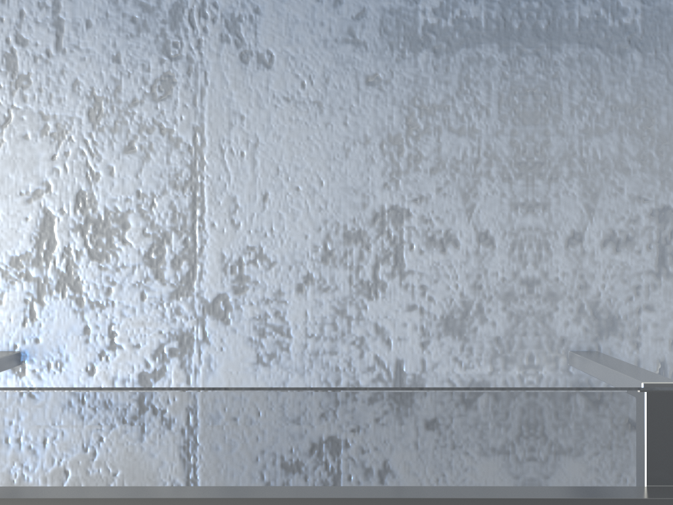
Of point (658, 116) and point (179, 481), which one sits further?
point (658, 116)

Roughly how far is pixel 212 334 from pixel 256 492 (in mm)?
225

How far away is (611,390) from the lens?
45 centimetres

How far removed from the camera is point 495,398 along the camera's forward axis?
17.6 inches

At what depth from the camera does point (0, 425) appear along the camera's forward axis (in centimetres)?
45

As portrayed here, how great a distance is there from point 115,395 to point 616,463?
39cm

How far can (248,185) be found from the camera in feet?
2.09

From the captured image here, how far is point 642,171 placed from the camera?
0.64 metres

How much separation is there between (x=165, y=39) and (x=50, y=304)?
0.32 metres

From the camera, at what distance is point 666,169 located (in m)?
0.64

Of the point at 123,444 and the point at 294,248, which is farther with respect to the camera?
the point at 294,248

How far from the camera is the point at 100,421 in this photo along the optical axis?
0.45m

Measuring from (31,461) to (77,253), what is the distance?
0.25 meters

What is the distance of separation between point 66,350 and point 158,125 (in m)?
0.27

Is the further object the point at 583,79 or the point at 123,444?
the point at 583,79

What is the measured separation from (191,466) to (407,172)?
37 centimetres

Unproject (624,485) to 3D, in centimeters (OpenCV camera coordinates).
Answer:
(22, 18, 45)

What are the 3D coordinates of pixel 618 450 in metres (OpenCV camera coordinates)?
(0.22, 0.15, 0.45)

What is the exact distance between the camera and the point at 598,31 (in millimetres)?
637

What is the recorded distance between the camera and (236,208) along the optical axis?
64cm

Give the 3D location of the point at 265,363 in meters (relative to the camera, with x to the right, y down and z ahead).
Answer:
(-0.08, 0.12, 0.64)
